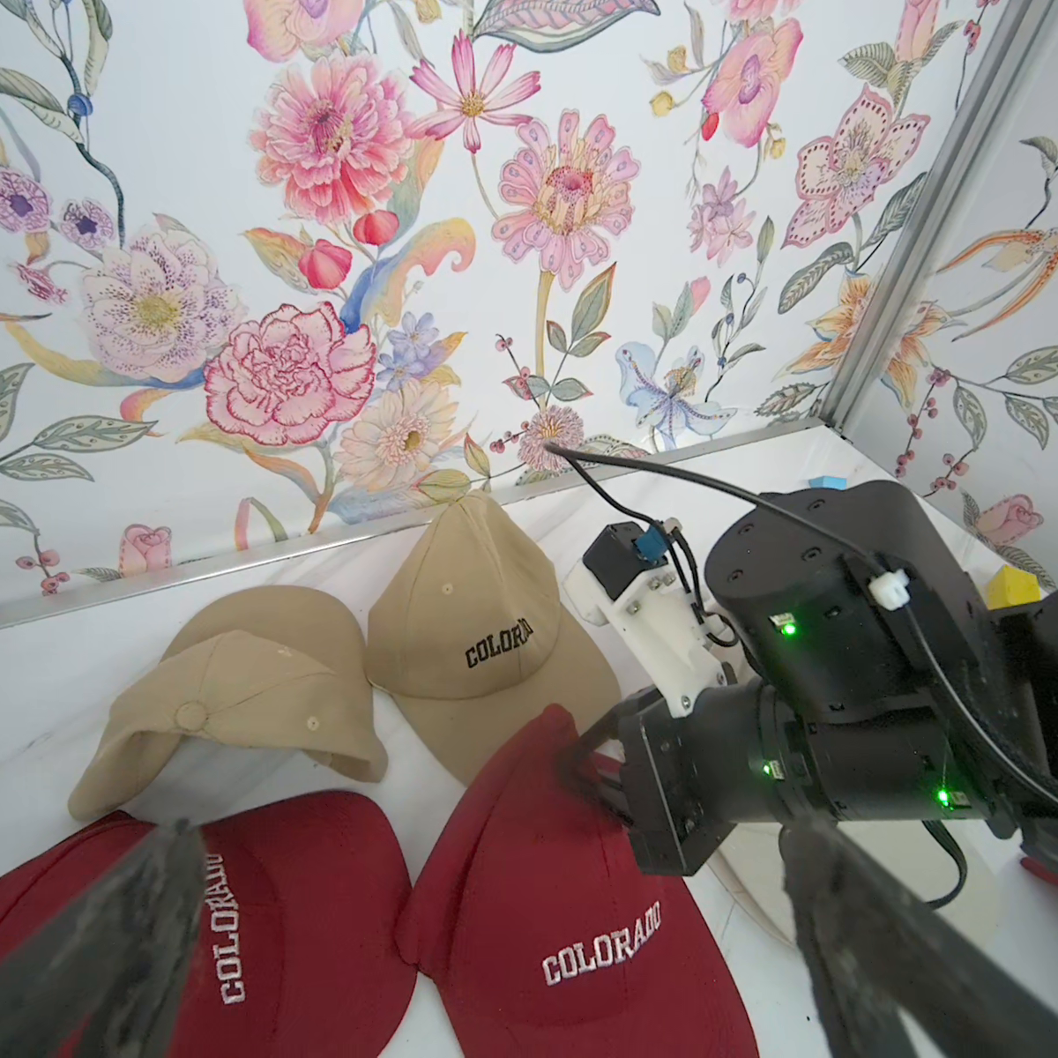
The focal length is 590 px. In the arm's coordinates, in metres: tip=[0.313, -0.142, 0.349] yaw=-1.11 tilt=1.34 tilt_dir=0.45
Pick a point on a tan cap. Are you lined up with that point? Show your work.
Tan cap: at (480, 651)
Where the gripper would land, going straight down: below the image
Gap right in the image ≈ 0.004 m
Gap up in the image ≈ 0.249 m
Image right, in the arm's axes = (cos(yaw), sin(yaw)) = (cos(-1.11), sin(-1.11)) = (0.445, -0.896)
Image up, in the arm's axes = (-sin(yaw), cos(yaw)) = (0.896, 0.445)
Move = gap right × image right + gap up × image up = 0.004 × (0.445, -0.896) + 0.249 × (0.896, 0.445) = (0.225, 0.107) m
Target = tip + move = (0.313, -0.142) + (0.225, 0.107) = (0.538, -0.035) m
Length of the move = √(0.225² + 0.107²) = 0.249 m
Lined up (within 0.02 m)? 0.249 ≥ 0.02, so no
